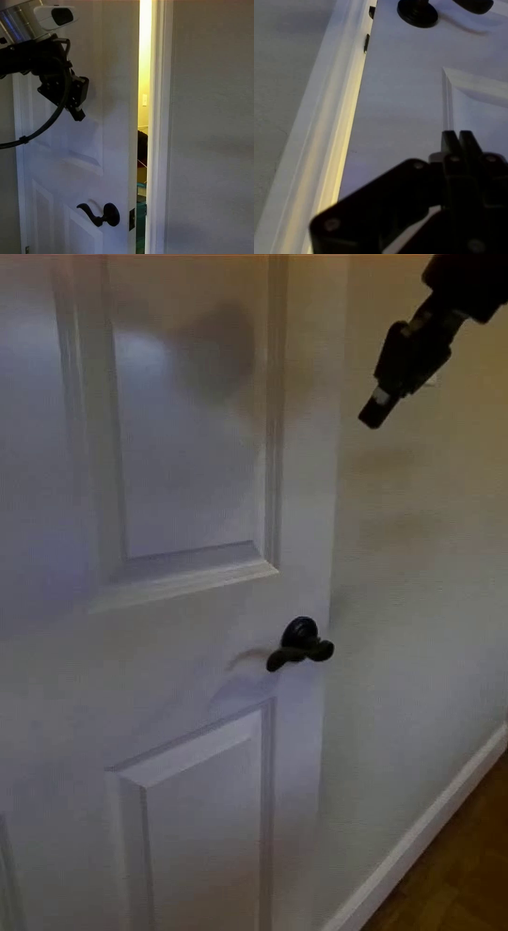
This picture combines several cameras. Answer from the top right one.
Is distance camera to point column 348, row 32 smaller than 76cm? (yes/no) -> yes
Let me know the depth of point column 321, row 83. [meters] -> 0.372m
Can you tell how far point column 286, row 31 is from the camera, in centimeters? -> 44.9cm
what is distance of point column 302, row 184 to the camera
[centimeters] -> 29.3cm
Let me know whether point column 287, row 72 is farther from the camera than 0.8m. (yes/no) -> no
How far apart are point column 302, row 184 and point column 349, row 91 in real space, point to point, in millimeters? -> 146mm
